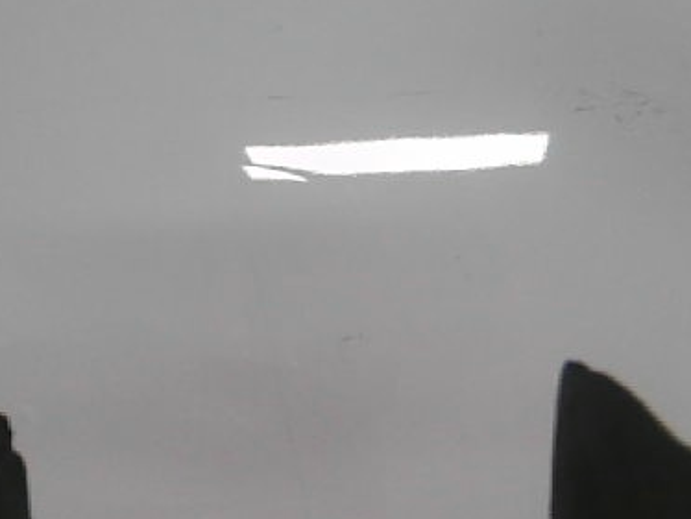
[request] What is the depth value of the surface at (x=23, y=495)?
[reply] Roughly 11.0 centimeters.
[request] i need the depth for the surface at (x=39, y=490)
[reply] Roughly 37.5 centimeters.
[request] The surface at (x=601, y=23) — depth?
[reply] Roughly 37.2 centimeters.
